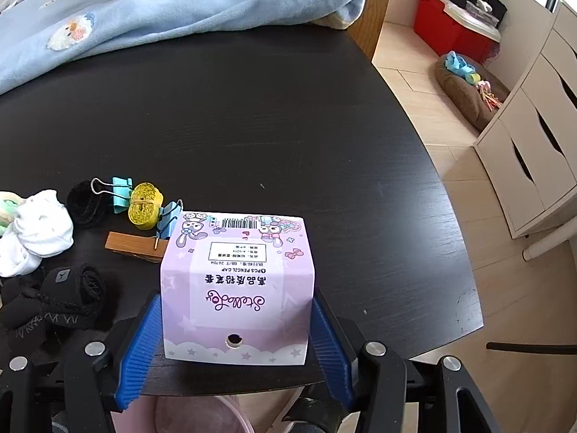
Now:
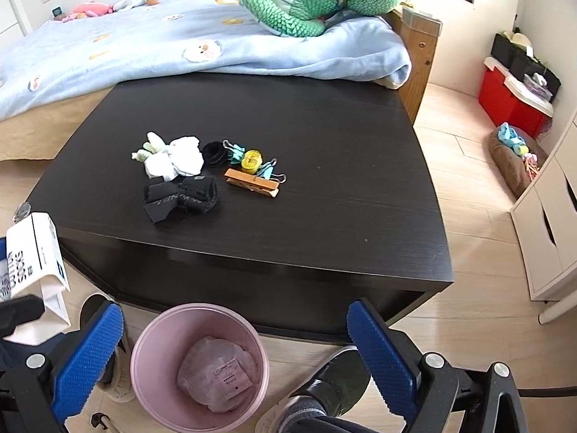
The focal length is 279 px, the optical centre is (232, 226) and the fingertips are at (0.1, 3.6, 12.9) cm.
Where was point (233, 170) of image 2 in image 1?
[117, 235]
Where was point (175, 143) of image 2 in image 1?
[27, 207]
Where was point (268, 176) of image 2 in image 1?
[176, 232]
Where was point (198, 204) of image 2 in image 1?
[74, 323]
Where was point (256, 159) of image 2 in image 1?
[151, 201]
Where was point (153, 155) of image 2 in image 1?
[5, 231]
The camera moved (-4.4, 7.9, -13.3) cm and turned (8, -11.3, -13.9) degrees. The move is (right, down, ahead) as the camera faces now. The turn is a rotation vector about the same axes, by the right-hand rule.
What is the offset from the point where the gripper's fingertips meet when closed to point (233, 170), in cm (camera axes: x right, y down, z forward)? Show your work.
Match in image 1: (117, 235)
Lens distortion: small
Without the rotation = (117, 235) rotated by (-8, 11.3, 13.9) degrees = (173, 252)
Disparity in y = 252 − 170 = 82 px
Pixels from centre = 252 − 226 = 26 px
Depth = (focal length × move down − pixels from centre × move ahead) / disparity = (279 × 7.9 − 26 × (-13.3)) / 82 = (2204.1 − (-345.8)) / 82 = 2549.9 / 82 = 31.1 cm
Right of the camera = (x − centre x) × depth / focal length = (233 − 232) × 31.1 / 279 = 0.1 cm
Down from the camera = (y − centre y) × depth / focal length = (170 − 226) × 31.1 / 279 = -6.2 cm
Offset = (right, down, depth) − fingertips = (0.1, -6.2, 31.1) − (0.1, 3.6, 12.9) = (0.0, -9.8, 18.2) cm
Would closing now pinch that exact spot? no
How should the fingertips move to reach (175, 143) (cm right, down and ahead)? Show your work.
Match in image 1: (27, 207)
Lens distortion: too large to triangulate
Depth ≈ 31.1 cm
Right of the camera ≈ -6.7 cm
Down from the camera ≈ -9.6 cm
Offset = (right, down, depth) − fingertips = (-6.7, -9.6, 31.1) − (0.1, 3.6, 12.9) = (-6.8, -13.2, 18.2) cm
Would closing now pinch that exact spot? no
